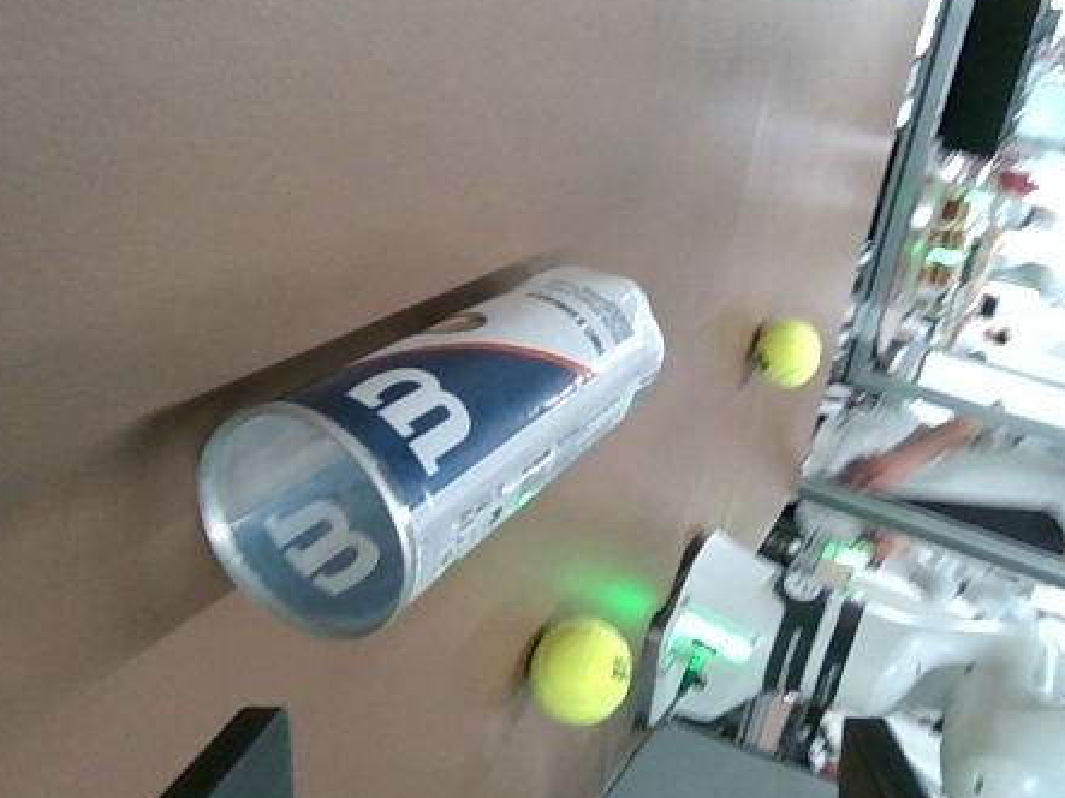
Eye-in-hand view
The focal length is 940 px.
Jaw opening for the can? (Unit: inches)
about 2.6 inches
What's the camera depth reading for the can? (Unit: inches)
about 10.4 inches
